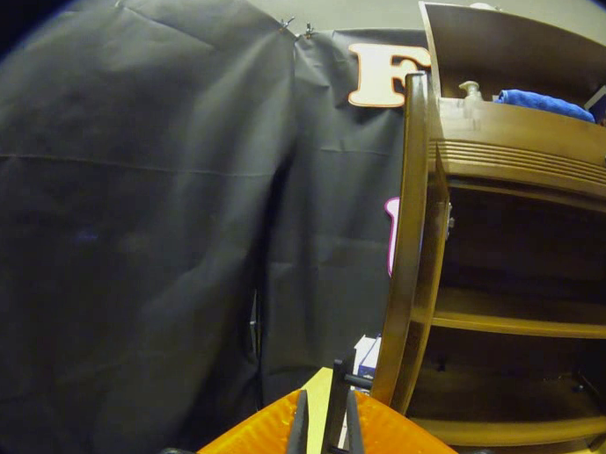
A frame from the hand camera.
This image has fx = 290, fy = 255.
Operator: Please verify whether the lens is less than 1.9 m from the spot at pixel (356,333). Return JSON.
Robot: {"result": true}
Operator: Judging from the image, how far is the spot at pixel (200,430) from the spot at pixel (143,356), in m? Return JSON.
Robot: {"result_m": 0.322}
Operator: What is the depth value of the spot at pixel (143,356), in m? Return JSON.
Robot: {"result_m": 0.380}
Operator: What's the camera's distance to the spot at pixel (285,125), in m? Return JSON.
Robot: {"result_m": 0.681}
Operator: Would you say the spot at pixel (303,229) or the spot at pixel (213,313) is farther from the camera? Return JSON.
Robot: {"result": "spot at pixel (303,229)"}
